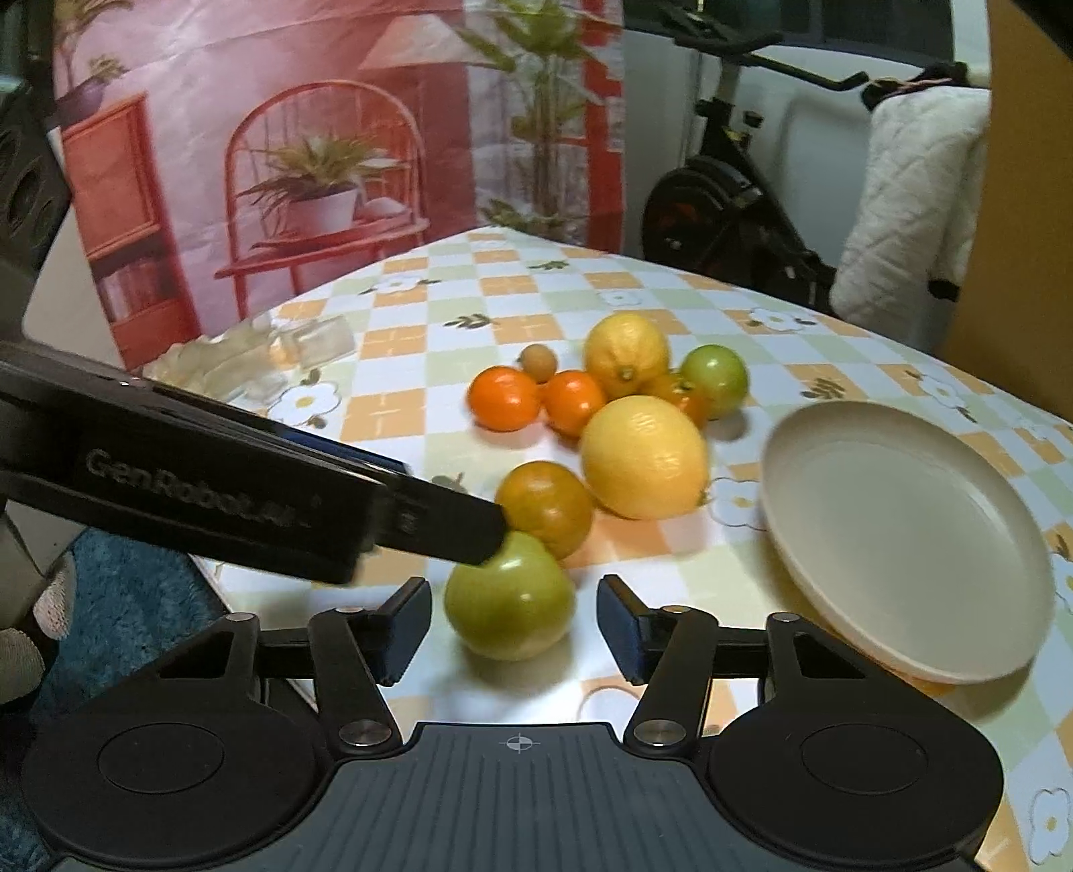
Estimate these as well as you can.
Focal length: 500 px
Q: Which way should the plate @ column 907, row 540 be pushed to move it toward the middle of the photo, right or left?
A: left
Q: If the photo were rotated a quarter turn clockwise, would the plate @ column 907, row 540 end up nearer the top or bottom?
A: bottom
